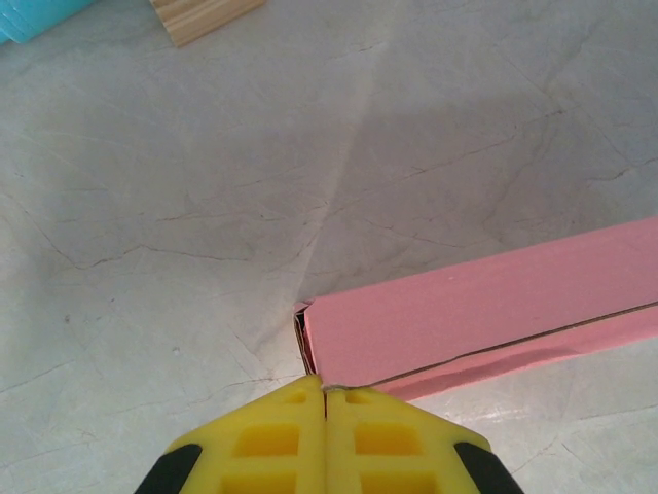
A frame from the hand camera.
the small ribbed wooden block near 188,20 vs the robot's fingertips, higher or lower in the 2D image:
higher
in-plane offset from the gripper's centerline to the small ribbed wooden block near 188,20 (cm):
7.3 left; 8.8 up
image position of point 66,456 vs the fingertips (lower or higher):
lower
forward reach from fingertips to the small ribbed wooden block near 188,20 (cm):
18.1
